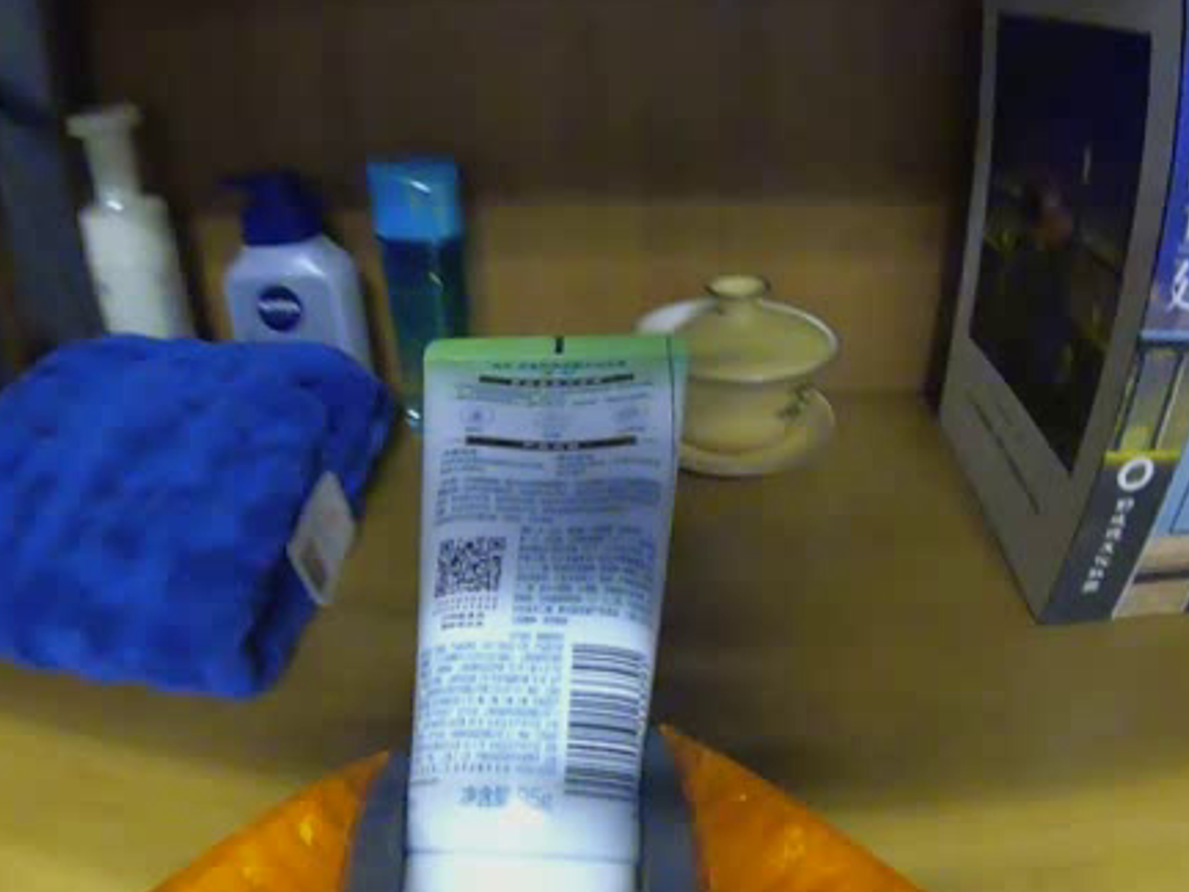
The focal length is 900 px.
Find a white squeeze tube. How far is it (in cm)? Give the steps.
Position in the image: (540, 593)
Edge pixels: (417, 664), (654, 672)
Size in pixels = sqrt((654 - 417)**2 + (672 - 664)**2) = 237 px
Real size ~ 3.5 cm
Distance from the camera = focal length * real size / size in pixels = 900 * 3.5 / 237 = 13.3 cm
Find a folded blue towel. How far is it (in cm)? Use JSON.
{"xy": [141, 507], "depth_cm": 29.5}
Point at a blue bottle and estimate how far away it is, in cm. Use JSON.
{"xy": [419, 249], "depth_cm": 40.0}
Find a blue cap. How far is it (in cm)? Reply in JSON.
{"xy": [276, 213], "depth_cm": 40.7}
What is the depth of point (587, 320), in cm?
45.1
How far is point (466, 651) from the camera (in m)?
0.127
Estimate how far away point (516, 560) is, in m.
0.130
